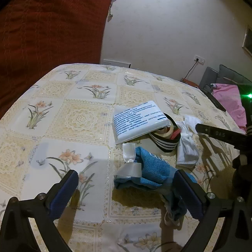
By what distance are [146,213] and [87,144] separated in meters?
0.120

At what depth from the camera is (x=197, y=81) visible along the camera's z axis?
1.568 metres

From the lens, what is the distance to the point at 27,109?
190 mm

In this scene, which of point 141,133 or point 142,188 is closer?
point 142,188

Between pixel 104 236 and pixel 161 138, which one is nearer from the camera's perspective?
pixel 104 236

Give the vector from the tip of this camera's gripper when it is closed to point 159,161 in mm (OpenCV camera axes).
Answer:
(35, -10, -8)

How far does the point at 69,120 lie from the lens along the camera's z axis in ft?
0.625

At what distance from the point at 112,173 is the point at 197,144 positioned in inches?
7.15

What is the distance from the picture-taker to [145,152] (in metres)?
0.123

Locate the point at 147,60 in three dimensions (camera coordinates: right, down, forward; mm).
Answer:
(297, -954, 1526)

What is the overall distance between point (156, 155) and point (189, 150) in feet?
0.170

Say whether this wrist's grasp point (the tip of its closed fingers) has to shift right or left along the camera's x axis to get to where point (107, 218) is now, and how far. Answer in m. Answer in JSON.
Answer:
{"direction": "left", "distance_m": 0.021}

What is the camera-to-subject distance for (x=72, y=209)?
9.7cm

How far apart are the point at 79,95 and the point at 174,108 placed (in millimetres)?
236

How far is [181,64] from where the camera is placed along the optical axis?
1468 millimetres

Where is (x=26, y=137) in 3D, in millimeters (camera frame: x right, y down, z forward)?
(-164, 13, 146)

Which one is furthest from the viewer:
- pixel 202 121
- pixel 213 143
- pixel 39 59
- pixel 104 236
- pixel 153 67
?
pixel 153 67

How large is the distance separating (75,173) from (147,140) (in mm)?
127

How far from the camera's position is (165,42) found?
130.0 centimetres

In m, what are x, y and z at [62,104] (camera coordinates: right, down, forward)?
(-0.129, -0.046, 0.219)

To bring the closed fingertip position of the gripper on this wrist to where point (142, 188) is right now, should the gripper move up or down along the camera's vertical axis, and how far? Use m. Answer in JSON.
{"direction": "down", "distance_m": 0.018}

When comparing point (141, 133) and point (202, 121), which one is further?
point (202, 121)

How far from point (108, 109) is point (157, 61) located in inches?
64.74

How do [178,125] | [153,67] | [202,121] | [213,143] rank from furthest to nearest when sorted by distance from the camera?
[153,67]
[202,121]
[213,143]
[178,125]

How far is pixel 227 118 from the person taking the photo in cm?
37.2

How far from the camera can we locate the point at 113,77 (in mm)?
354

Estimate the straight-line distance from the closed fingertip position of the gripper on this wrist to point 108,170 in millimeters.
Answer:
29
